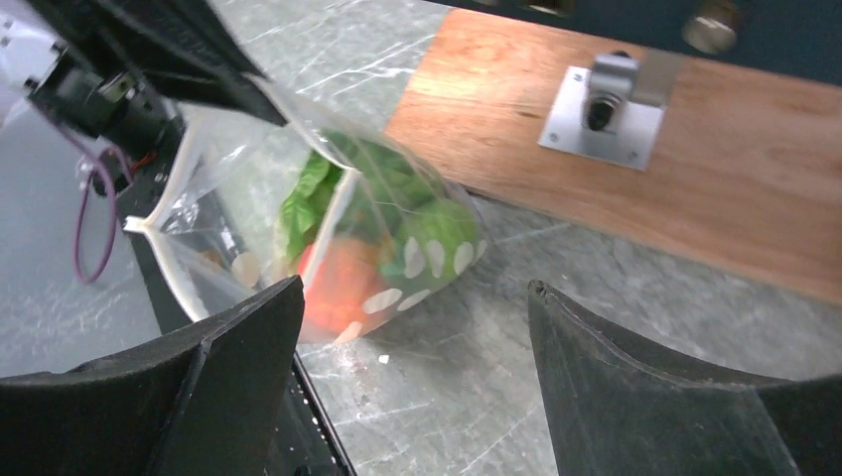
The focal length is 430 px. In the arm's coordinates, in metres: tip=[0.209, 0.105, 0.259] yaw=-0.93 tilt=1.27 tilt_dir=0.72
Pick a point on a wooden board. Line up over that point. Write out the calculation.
Wooden board: pixel (732, 203)
Going straight down, the gripper lands at: (495, 364)
Gap right in the image: about 0.209 m
Gap up in the image: about 0.123 m
Image right, in the arm's axes = (cos(yaw), sin(yaw)) = (cos(-0.93), sin(-0.93)) = (0.598, -0.802)
Image up, in the arm's axes = (-sin(yaw), cos(yaw)) = (0.802, 0.598)
Move = gap right * image right + gap up * image up = 0.209 * (0.598, -0.802) + 0.123 * (0.802, 0.598) = (0.224, -0.094) m
New position = tip + move = (0.209, 0.105) + (0.224, -0.094) = (0.433, 0.011) m
Distance to move = sqrt(0.224^2 + (-0.094)^2) = 0.243 m
Lined up before moving (within 0.02 m)? 0.243 >= 0.02, so no
